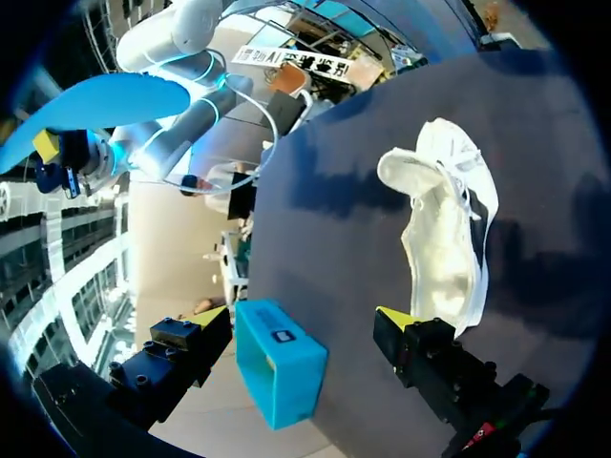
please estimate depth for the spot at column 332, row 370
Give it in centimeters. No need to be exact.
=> That's 41 centimeters.
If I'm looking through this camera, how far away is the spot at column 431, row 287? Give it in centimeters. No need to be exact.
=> It's 20 centimeters away.
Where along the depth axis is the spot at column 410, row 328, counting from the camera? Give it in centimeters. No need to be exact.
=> Around 7 centimeters.
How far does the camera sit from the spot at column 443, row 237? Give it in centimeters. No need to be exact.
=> 22 centimeters.
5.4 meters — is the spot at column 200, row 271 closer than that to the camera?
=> Yep.
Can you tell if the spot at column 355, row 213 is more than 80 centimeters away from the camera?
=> Nope.
